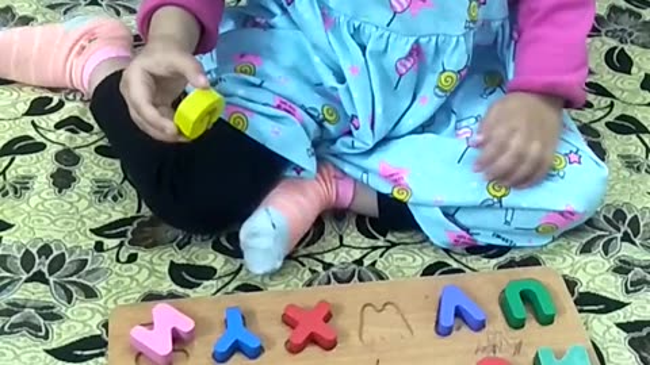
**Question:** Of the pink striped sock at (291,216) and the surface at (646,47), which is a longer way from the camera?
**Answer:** The surface at (646,47).

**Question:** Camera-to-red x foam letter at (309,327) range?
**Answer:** 143 centimeters.

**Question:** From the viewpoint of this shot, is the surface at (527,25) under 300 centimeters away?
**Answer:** Yes.

